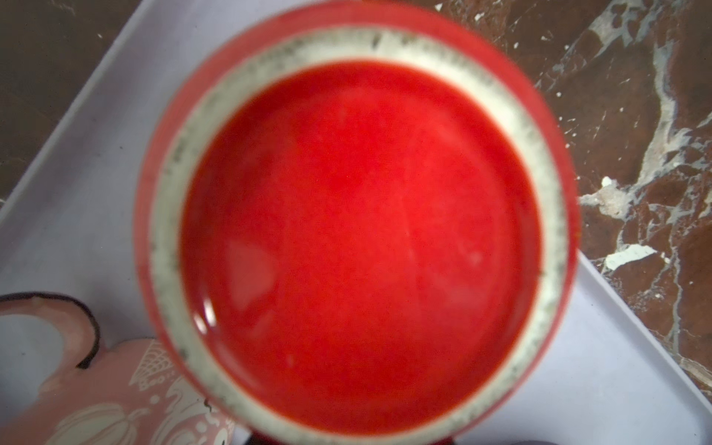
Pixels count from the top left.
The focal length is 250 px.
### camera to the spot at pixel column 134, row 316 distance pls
5.3 inches

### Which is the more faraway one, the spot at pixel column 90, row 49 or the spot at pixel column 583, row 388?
the spot at pixel column 583, row 388

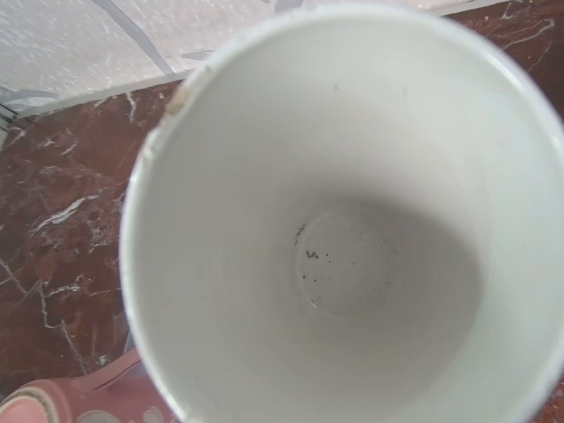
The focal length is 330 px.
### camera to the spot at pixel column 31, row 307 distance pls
19.3 inches

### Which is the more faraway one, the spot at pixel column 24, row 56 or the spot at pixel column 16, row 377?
the spot at pixel column 24, row 56

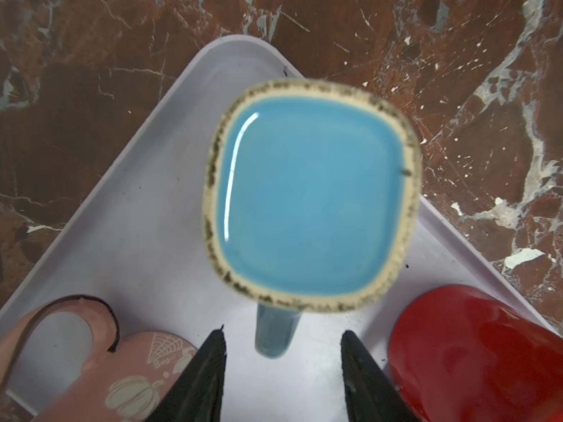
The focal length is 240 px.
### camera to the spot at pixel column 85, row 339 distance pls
6.7 inches

